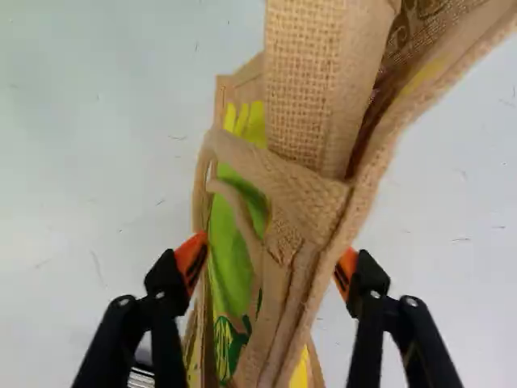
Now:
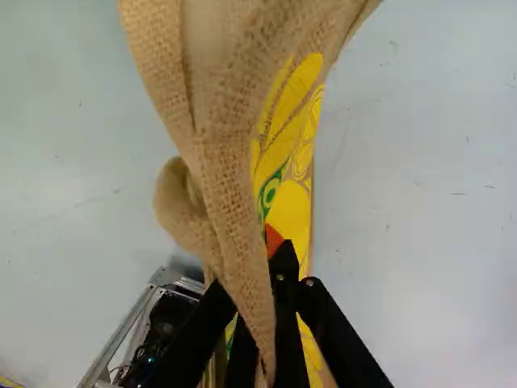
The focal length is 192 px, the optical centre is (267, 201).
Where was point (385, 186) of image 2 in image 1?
[366, 238]
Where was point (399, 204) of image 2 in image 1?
[387, 258]
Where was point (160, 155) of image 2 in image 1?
[78, 223]
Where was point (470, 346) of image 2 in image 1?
out of view
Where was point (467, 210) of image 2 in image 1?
[473, 257]
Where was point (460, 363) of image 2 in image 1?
out of view
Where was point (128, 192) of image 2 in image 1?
[49, 267]
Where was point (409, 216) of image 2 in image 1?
[403, 270]
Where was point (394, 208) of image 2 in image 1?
[382, 263]
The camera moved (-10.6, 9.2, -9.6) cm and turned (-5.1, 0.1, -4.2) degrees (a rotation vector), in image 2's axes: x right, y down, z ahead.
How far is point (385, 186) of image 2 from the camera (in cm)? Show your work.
In image 1: (366, 238)
Lens distortion: small
Without the rotation = (366, 238) rotated by (5.1, -0.1, 4.2) degrees = (362, 228)
Disparity in y = 228 - 186 = 42 px
Pixels from centre = 228 - 201 = 27 px
Depth = (focal length * move down - pixels from centre * move ahead) / disparity = (192 * 9.2 - 27 * (-9.6)) / 42 = (1766.4 - (-259.2)) / 42 = 2025.6 / 42 = 48.2 cm
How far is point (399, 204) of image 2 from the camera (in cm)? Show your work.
In image 1: (387, 258)
Lens distortion: small
Without the rotation = (387, 258) rotated by (5.1, -0.1, 4.2) degrees = (380, 248)
Disparity in y = 248 - 204 = 44 px
Pixels from centre = 248 - 201 = 47 px
Depth = (focal length * move down - pixels from centre * move ahead) / disparity = (192 * 9.2 - 47 * (-9.6)) / 44 = (1766.4 - (-451.2)) / 44 = 2217.6 / 44 = 50.4 cm
